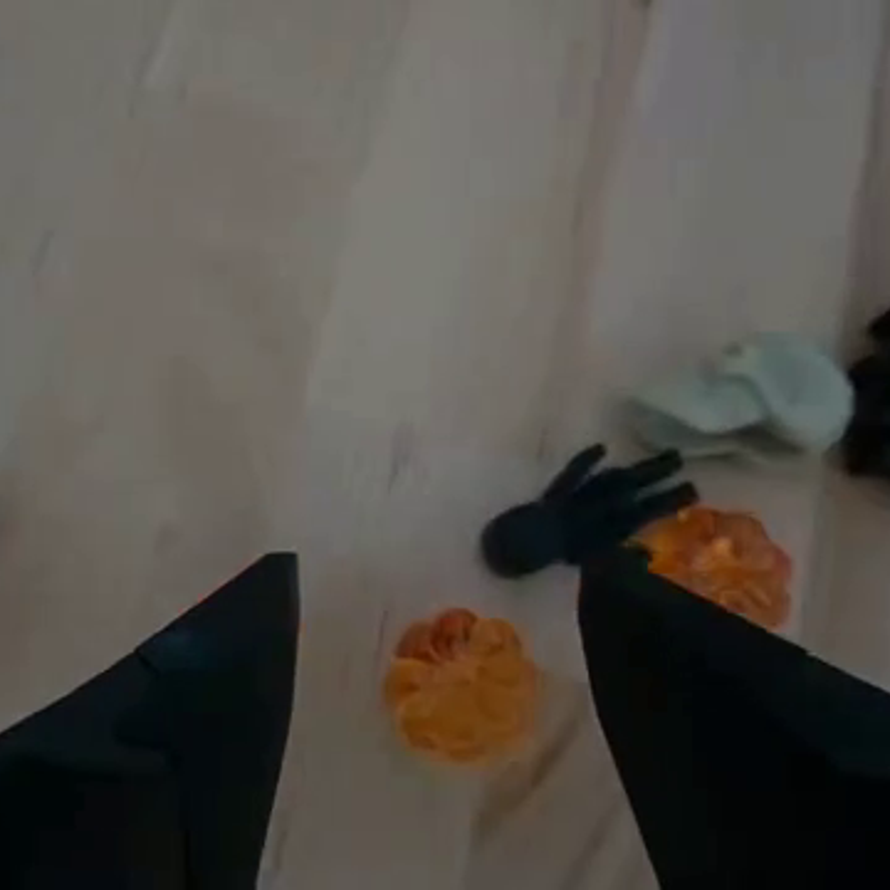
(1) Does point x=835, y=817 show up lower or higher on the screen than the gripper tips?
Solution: lower
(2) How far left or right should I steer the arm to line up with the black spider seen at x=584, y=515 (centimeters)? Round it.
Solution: right: 3
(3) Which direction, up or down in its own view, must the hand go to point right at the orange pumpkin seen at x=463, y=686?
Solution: down
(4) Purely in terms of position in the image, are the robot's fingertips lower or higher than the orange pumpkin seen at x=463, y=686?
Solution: higher
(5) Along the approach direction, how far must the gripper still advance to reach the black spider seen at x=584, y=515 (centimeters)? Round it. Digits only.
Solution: 2
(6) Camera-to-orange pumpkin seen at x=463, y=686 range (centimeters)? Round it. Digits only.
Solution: 12
